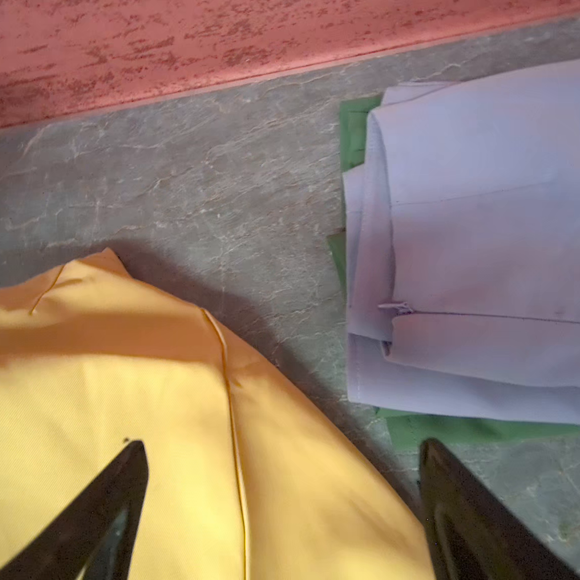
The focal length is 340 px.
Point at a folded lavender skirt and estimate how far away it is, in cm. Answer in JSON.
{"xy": [559, 237], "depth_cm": 18.8}
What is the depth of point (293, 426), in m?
0.21
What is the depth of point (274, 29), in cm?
34.8
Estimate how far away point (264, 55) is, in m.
0.38
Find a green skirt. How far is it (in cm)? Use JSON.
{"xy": [454, 430], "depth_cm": 20.7}
